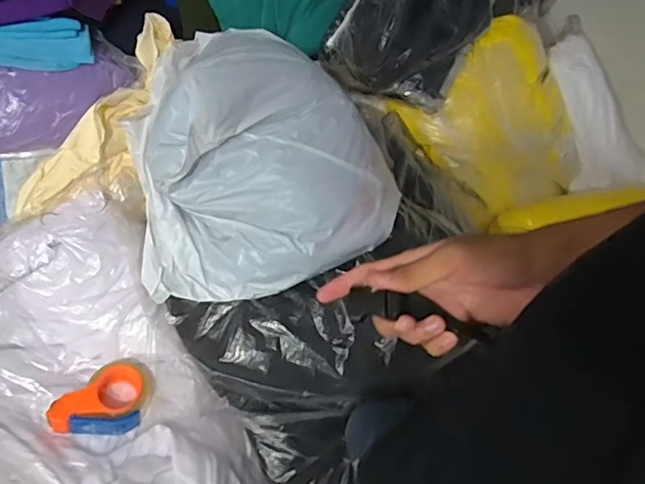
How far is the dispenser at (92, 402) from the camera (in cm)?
88.6
